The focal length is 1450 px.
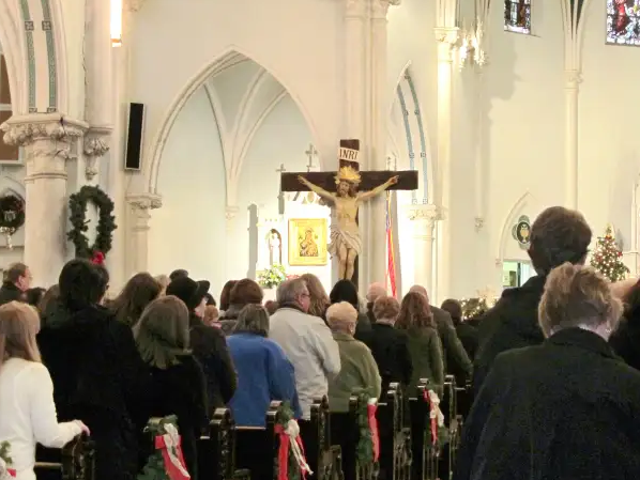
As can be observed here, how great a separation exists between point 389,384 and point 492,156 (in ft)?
59.9

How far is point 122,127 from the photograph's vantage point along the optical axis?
2166cm

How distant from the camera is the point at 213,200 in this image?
88.0 feet

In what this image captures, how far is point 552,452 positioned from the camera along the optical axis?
420 cm

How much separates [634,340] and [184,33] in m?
16.7

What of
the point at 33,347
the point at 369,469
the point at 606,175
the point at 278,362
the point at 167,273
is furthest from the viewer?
the point at 606,175

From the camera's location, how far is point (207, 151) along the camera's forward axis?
2678 cm

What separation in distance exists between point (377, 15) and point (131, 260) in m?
5.36

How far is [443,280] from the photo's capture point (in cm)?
2676

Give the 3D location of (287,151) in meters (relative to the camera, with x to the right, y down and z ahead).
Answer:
(-0.62, -1.70, 27.71)

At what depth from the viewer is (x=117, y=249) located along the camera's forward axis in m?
21.2

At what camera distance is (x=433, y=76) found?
85.4 ft

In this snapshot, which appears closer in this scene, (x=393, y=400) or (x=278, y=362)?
(x=278, y=362)

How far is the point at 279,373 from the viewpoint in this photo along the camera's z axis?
28.7ft

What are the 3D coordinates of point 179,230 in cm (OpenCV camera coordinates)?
(-248, -17, 2562)

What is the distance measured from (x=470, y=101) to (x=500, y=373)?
79.6 ft

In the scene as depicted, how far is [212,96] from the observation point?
2667cm

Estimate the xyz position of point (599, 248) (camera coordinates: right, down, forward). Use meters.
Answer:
(5.25, 0.16, 27.10)

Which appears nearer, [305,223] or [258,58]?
[258,58]

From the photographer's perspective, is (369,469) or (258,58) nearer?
(369,469)

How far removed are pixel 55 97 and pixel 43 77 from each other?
0.27m

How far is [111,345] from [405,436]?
4.74m

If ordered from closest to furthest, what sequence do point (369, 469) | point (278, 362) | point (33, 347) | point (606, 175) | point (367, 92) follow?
point (33, 347), point (278, 362), point (369, 469), point (367, 92), point (606, 175)
